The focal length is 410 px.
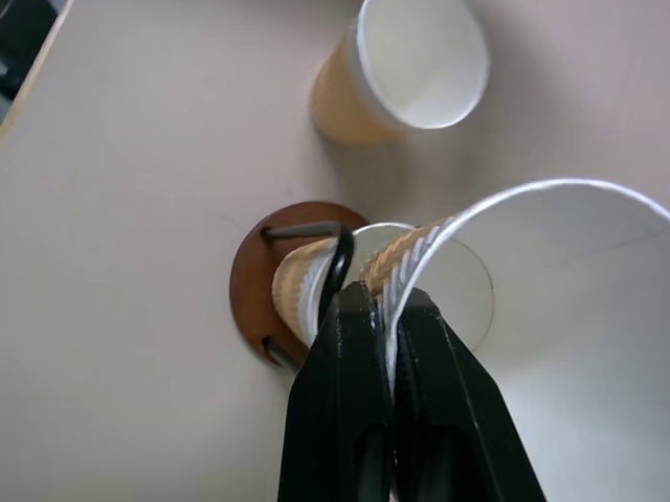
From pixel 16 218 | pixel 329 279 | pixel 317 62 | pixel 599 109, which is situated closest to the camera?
pixel 329 279

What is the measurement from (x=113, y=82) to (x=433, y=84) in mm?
172

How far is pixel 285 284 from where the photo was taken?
0.213 metres

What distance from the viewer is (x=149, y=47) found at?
22.5cm

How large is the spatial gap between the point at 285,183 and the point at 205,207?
0.050 meters

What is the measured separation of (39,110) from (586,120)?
0.397 metres

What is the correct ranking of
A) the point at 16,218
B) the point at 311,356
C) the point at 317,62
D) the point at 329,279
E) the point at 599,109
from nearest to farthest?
1. the point at 311,356
2. the point at 329,279
3. the point at 16,218
4. the point at 317,62
5. the point at 599,109

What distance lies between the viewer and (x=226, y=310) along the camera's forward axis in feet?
0.793

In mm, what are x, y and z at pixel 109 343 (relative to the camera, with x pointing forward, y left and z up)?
(219, 118, -49)

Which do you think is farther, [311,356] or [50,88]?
[50,88]

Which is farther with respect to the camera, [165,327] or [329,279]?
[165,327]

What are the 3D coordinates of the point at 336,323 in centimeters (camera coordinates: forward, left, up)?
(7.0, -0.1, -1.2)

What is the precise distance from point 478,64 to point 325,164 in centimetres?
10.5

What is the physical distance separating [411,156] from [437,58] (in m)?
0.076

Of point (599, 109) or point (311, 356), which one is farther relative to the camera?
point (599, 109)

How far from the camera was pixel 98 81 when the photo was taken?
216mm

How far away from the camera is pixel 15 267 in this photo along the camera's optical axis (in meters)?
0.203

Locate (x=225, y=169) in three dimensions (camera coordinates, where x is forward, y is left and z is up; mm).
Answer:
(242, 61, 48)

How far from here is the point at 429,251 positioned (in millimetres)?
77

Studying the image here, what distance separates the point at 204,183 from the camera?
0.237m

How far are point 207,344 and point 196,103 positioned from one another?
0.139 m

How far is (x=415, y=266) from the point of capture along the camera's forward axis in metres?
0.077

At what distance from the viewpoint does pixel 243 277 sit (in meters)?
0.241
